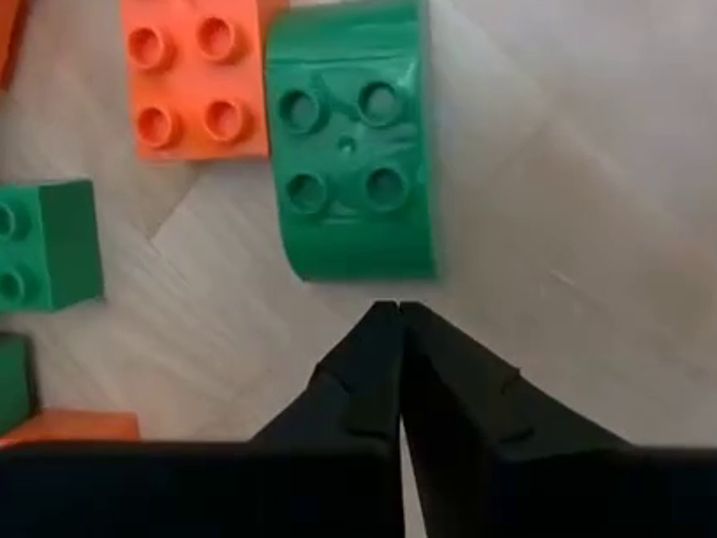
### Taking the orange brick at (59,424) as the reference point, is the green block at (349,46) to the right or to the left in the picture?
Right

### Is the green block at (349,46) over 2.3 inches wide?
No

### To get to the orange brick at (59,424), does the green block at (349,46) need to travel up or down in the frame?
Down

